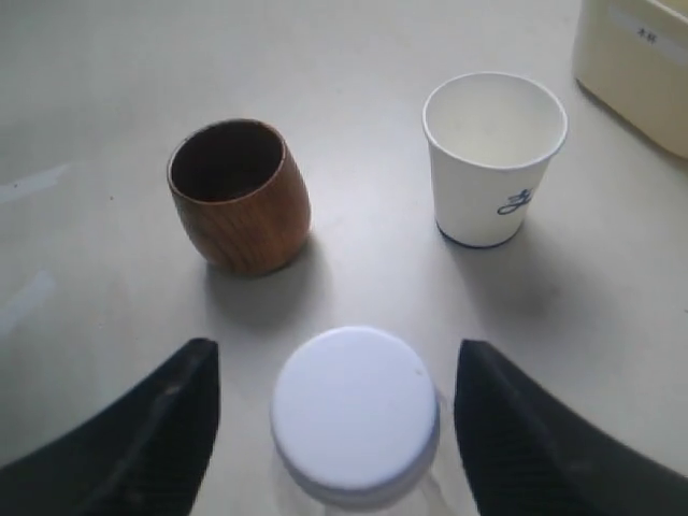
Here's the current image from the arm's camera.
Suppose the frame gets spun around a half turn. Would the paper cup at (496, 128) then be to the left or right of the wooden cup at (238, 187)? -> Left.
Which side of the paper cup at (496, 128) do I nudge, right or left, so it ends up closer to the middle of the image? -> Right.
